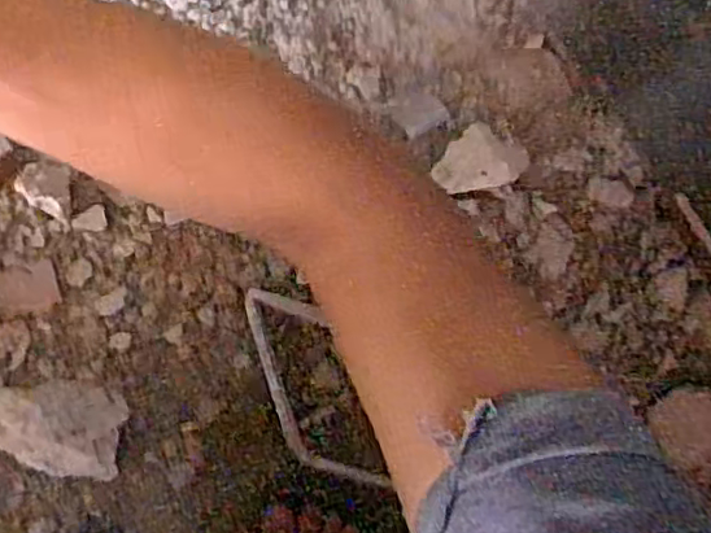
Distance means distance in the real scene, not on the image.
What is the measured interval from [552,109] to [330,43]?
206mm

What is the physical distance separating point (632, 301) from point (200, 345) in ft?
1.256

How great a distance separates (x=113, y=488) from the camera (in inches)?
25.65

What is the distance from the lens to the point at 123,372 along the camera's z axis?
2.160 feet

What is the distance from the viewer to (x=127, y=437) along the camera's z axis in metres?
0.659

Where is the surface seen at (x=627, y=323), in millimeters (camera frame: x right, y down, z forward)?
(242, 50, 706)

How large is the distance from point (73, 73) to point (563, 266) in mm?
506

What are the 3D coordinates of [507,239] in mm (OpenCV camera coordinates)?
(134, -24, 691)

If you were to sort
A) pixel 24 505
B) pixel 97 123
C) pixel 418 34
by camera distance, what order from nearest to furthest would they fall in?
pixel 97 123 < pixel 24 505 < pixel 418 34

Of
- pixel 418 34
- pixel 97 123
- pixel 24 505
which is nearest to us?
pixel 97 123

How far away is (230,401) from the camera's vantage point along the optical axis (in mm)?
664

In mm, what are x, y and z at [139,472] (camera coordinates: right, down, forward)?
(-182, 173, 656)

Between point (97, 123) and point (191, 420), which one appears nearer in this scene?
point (97, 123)

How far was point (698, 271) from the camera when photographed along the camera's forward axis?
689 millimetres

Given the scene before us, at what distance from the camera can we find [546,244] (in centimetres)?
69.0

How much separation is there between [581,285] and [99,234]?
42.3cm

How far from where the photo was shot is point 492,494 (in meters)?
0.258

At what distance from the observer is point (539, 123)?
0.692m

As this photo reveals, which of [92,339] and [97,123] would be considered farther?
[92,339]

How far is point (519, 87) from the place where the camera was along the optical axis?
699mm

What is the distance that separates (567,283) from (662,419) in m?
0.149
